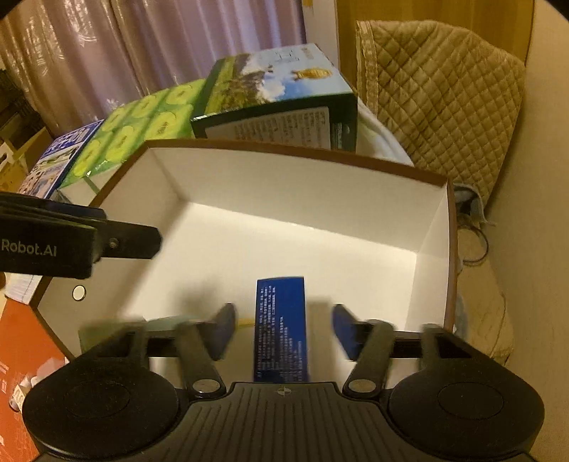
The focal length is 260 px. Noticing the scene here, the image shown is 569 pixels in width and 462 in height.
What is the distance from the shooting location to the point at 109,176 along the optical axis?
326mm

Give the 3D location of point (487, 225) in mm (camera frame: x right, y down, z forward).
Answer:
(627, -63, 644)

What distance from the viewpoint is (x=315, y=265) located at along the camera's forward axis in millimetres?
289

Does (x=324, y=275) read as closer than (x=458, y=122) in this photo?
Yes

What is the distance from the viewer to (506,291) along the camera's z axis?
531mm

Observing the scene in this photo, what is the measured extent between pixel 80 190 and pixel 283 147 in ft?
1.15

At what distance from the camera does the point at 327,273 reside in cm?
28.1

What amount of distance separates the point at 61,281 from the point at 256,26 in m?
1.26

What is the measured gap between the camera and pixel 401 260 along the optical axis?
274 millimetres

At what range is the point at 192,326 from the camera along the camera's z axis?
0.292ft

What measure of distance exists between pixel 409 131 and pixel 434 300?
1.407ft

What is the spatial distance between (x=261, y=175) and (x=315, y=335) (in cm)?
17.0

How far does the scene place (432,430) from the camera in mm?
38

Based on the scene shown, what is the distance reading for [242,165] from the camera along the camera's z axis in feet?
0.87

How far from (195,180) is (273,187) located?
0.365 ft

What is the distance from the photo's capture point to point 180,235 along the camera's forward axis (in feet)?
1.12

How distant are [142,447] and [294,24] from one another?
1.37 meters

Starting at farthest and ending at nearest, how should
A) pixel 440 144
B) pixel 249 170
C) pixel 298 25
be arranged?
pixel 298 25
pixel 440 144
pixel 249 170

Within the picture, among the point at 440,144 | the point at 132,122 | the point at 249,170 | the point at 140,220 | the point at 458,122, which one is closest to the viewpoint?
the point at 249,170

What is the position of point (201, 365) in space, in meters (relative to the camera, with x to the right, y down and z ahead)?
(-0.023, 0.033, 0.066)

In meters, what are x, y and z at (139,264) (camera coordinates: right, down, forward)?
(-0.190, 0.024, 0.316)

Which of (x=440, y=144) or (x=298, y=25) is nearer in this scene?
(x=440, y=144)

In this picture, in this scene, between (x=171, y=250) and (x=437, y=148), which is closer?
(x=171, y=250)
